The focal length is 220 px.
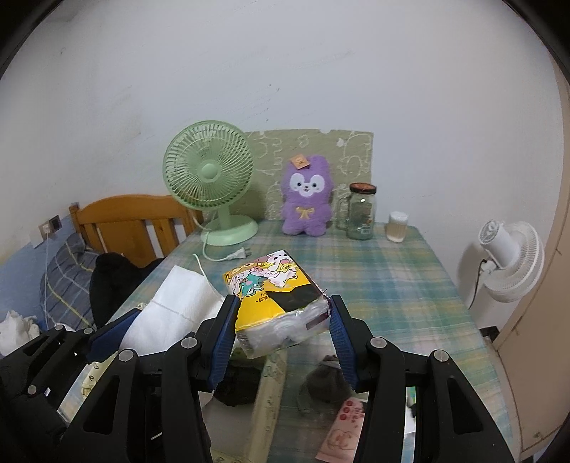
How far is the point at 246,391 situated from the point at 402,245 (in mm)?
507

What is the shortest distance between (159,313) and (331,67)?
0.659 metres

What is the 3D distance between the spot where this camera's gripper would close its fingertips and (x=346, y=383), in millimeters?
168

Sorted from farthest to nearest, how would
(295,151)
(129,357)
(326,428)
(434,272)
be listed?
(295,151)
(434,272)
(326,428)
(129,357)

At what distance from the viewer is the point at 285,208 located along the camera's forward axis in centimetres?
58.9

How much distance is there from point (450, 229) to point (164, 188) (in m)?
1.038

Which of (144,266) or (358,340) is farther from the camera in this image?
(144,266)

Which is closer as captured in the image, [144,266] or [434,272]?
[434,272]

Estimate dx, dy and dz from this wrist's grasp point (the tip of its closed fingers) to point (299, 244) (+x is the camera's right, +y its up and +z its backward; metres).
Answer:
(0.039, 0.037, -0.428)

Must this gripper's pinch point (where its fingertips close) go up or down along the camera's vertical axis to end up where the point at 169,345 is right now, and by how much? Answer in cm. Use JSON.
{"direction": "down", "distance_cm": 2.4}

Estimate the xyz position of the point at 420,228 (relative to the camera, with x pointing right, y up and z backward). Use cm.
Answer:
(45.6, 5.7, -62.8)

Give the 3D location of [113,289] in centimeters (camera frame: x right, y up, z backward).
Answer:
(-66.1, -17.3, -65.4)

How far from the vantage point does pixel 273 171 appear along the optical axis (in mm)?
630

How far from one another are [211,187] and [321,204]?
28.1 centimetres

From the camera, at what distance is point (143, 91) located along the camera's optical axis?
0.520m

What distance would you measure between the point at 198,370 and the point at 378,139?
2.136ft

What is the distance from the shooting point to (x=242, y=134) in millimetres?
434

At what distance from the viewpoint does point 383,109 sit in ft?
1.575

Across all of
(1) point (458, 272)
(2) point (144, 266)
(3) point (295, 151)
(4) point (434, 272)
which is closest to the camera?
(4) point (434, 272)

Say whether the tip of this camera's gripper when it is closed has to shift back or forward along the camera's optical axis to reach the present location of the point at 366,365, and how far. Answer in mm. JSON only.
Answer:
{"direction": "back", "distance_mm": 61}

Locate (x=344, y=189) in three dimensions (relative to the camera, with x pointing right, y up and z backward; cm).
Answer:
(18.1, 16.6, -62.0)

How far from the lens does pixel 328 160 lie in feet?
1.924

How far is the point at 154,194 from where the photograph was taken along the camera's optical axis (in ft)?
2.355

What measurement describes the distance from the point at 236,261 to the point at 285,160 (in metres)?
0.324

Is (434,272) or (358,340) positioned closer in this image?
(358,340)

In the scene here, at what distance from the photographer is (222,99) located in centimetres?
53.2

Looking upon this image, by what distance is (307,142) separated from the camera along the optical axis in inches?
22.49
